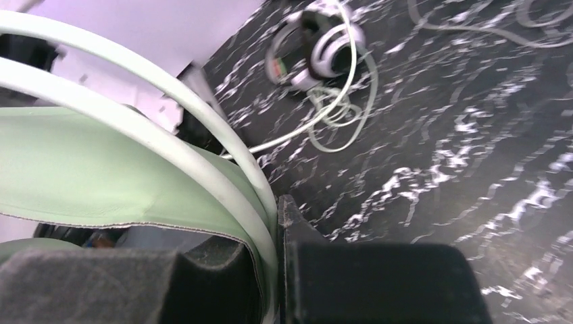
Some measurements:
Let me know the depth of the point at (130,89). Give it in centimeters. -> 51.8 cm
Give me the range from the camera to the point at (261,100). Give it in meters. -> 0.650 m
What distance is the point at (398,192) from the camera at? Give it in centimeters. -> 45.4 cm
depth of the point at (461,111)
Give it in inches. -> 17.4 in
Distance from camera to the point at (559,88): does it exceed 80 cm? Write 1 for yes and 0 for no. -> 0
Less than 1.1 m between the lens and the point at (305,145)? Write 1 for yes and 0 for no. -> 1
